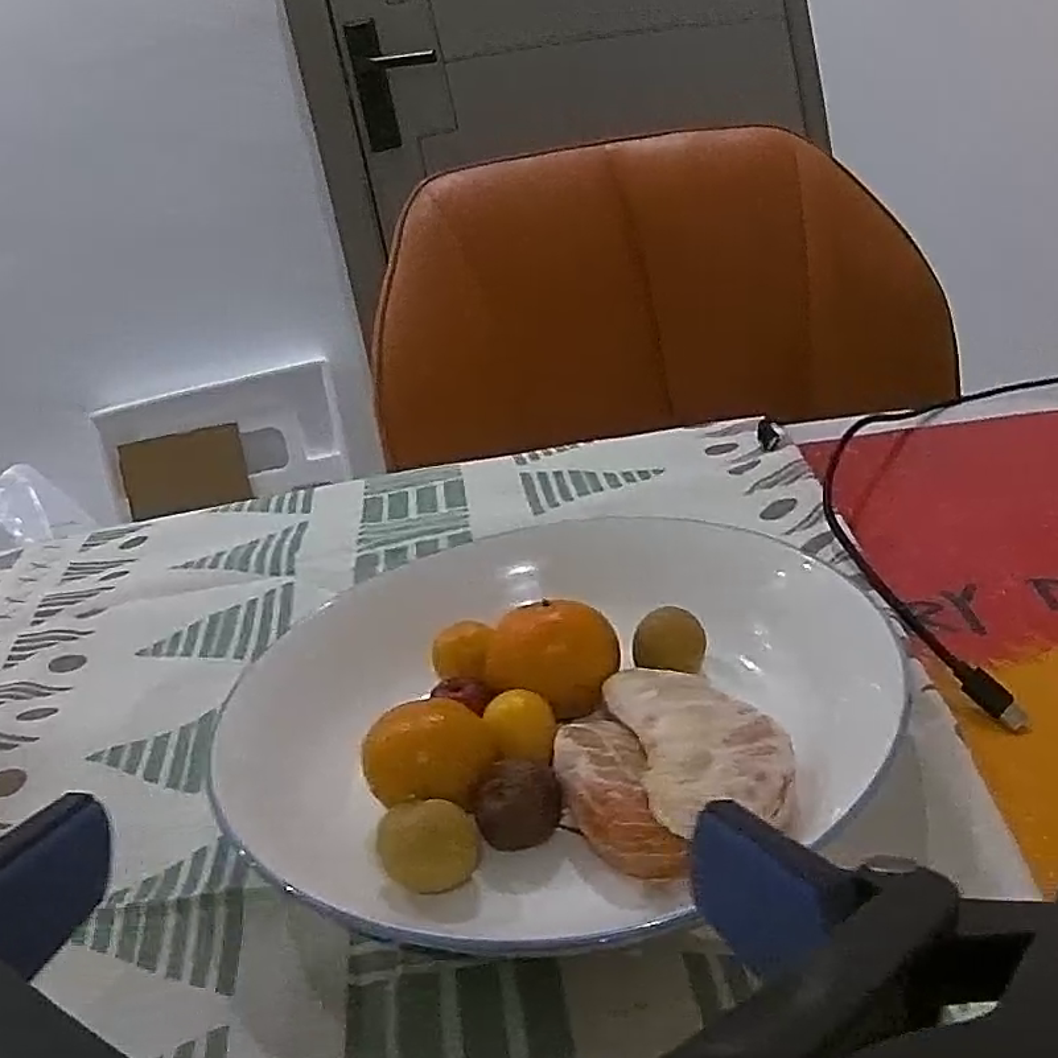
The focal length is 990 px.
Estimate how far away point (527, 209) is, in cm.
76.3
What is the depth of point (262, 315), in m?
1.734
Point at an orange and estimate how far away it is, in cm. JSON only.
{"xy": [562, 649], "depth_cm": 30.9}
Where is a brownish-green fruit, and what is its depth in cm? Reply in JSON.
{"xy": [429, 846], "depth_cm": 25.2}
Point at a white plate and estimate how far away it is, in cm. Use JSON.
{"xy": [803, 643], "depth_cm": 29.2}
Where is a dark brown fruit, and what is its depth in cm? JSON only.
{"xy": [517, 805], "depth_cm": 26.1}
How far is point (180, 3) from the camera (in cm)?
149.5
